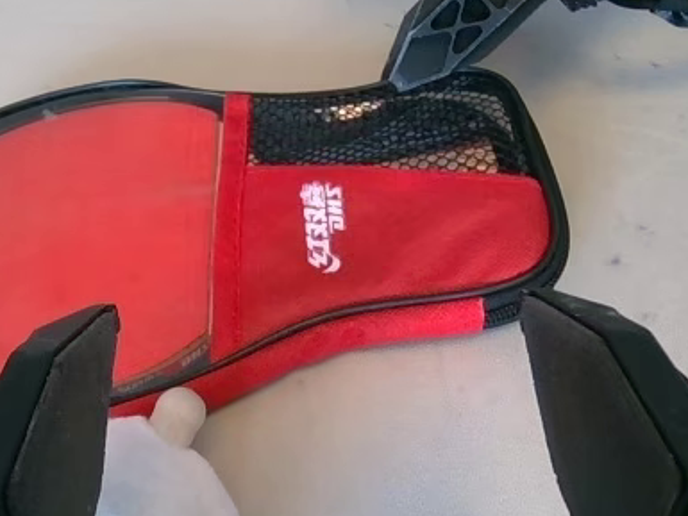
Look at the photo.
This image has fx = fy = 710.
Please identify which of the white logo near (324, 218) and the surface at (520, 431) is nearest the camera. The surface at (520, 431).
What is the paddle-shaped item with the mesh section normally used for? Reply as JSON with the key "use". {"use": "storing and carrying a table tennis paddle"}
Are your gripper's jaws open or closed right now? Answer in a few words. They are open.
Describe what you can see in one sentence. A red and black table tennis paddle case with white Chinese lettering lies on a pale surface between dark gripper jaws, with a white object near the bottom edge.
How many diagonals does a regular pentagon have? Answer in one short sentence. A regular pentagon has five diagonals.
